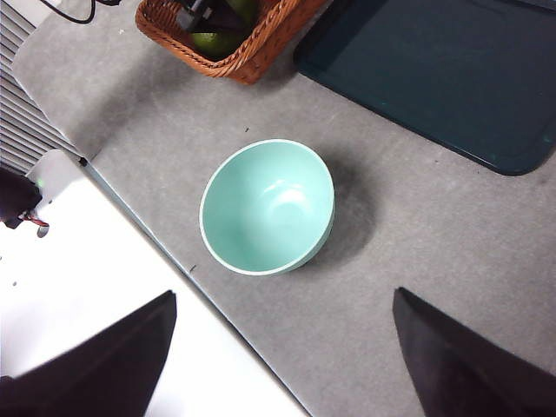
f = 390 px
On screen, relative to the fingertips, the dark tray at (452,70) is higher.
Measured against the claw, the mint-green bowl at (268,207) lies left.
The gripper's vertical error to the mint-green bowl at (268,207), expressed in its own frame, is 6.5 cm down.
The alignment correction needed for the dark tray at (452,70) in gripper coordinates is 15.4 cm right and 5.8 cm up.
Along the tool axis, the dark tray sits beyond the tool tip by 28.0 cm.
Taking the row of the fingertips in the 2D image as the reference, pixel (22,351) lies below it.
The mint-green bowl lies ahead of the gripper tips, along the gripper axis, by 25.1 cm.
